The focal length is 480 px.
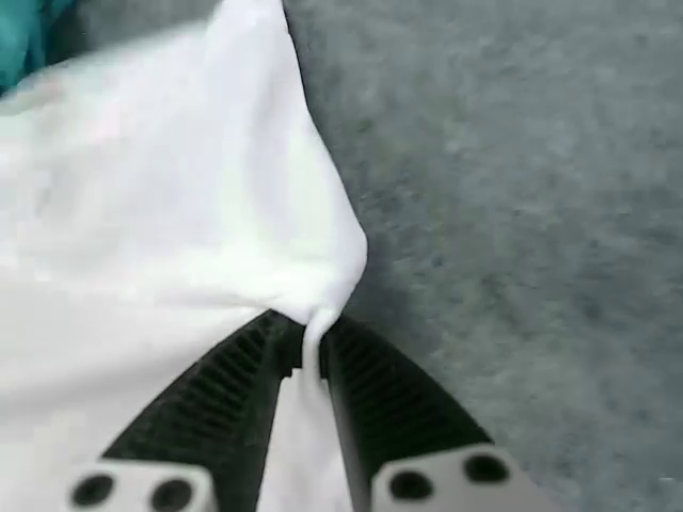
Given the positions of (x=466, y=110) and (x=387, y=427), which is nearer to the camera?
(x=387, y=427)

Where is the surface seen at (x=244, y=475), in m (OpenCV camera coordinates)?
(-0.016, 0.040, 0.086)

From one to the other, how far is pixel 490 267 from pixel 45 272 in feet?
0.503

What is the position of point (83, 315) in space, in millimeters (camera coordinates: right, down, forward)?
(-87, 23, 168)

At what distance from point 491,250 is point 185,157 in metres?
0.107

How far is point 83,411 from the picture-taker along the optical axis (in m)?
0.173

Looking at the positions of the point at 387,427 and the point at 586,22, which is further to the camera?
the point at 586,22

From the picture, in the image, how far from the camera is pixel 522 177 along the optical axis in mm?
161

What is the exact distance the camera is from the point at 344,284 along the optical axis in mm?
147

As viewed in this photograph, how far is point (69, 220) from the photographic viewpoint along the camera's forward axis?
0.546ft

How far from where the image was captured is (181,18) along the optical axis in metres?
0.166

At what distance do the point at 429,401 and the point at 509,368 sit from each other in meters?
0.087

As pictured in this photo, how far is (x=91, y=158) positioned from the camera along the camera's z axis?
16.3 cm

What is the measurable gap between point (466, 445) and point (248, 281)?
92 millimetres

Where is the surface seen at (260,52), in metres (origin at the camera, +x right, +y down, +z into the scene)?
(-0.023, -0.062, 0.153)

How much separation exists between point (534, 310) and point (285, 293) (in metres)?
0.086

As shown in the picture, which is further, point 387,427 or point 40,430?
point 40,430

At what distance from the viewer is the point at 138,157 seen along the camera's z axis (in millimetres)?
160

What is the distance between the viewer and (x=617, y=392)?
167 millimetres

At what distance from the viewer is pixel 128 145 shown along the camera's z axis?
16.1 centimetres

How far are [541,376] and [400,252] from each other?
6.5 centimetres
